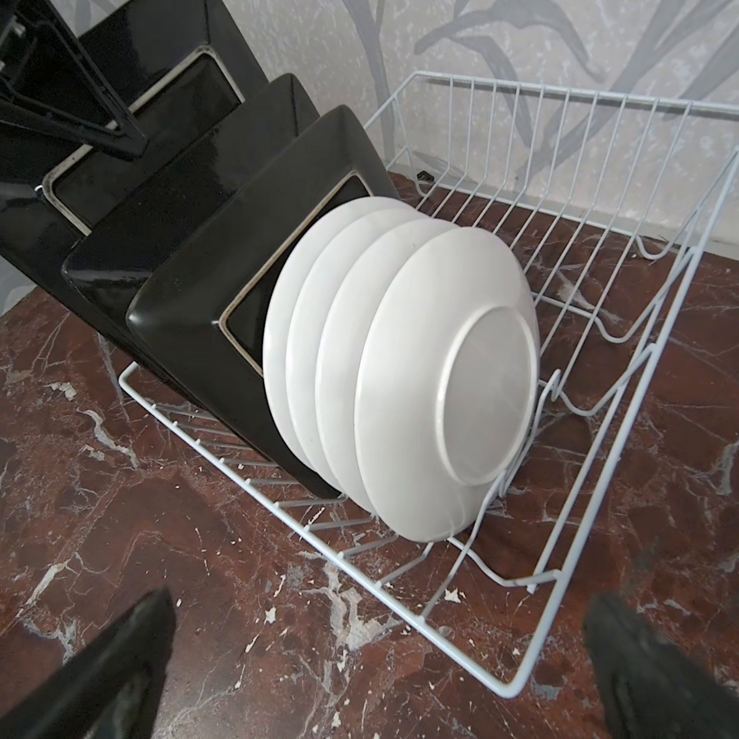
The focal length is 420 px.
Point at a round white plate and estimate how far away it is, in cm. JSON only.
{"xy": [448, 363], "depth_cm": 23.6}
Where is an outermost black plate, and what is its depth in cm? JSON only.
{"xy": [197, 309], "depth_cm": 23.2}
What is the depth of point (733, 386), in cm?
34.7
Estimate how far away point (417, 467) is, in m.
0.24
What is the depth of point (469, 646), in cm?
29.4
